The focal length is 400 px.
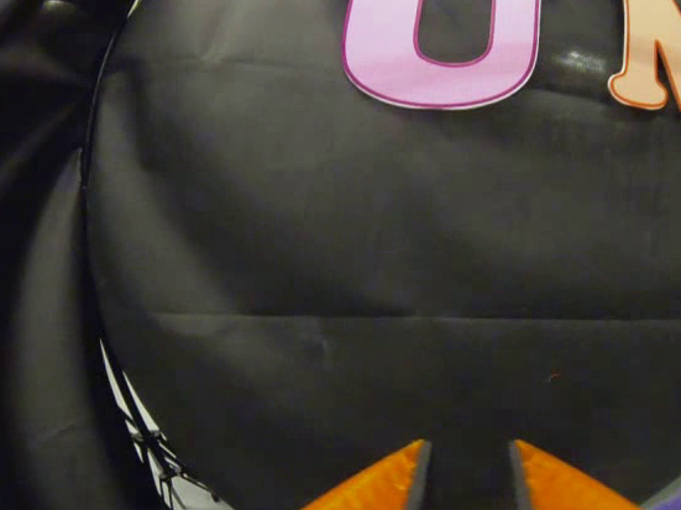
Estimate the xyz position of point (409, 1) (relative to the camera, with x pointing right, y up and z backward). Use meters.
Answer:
(0.055, 0.369, -0.408)

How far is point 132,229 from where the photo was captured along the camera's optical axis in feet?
1.524

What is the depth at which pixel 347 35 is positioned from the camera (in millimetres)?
424

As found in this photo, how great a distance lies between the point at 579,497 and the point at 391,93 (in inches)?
18.15

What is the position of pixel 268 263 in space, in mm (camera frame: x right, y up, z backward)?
(-87, -11, -472)

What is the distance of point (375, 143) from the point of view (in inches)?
17.41

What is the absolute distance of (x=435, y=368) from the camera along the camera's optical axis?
0.485m

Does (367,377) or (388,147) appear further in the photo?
(367,377)

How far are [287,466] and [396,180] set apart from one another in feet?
1.656

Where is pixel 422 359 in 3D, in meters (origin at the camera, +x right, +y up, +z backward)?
(0.100, -0.154, -0.485)

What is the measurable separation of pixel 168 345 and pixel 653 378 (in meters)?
0.729

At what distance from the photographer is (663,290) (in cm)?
42.4

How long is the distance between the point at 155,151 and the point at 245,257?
0.197m

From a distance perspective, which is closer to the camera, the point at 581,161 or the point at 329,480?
the point at 581,161

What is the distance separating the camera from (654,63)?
1.146ft

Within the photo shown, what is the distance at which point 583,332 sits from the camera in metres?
0.449

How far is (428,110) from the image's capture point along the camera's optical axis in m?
0.428

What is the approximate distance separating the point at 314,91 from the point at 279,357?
368mm

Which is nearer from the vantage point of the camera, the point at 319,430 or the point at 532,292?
the point at 532,292

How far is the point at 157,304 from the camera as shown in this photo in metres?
0.477

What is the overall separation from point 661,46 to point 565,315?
0.472 metres
